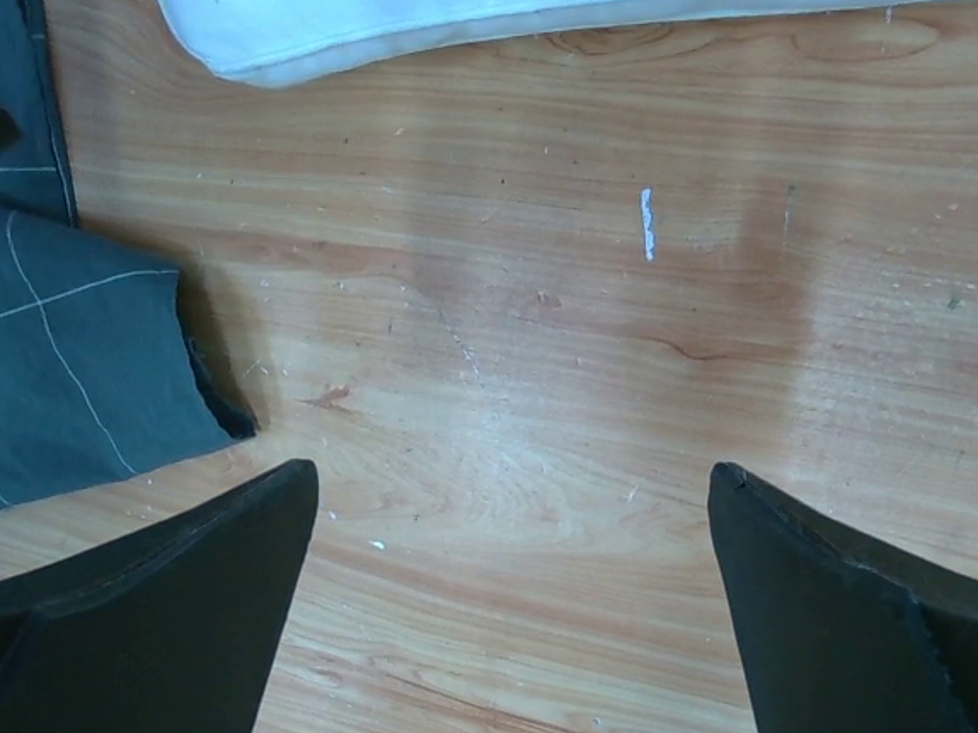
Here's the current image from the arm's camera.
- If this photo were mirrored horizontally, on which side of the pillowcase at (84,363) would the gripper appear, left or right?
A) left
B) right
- A
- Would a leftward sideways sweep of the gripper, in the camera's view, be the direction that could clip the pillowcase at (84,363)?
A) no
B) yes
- B
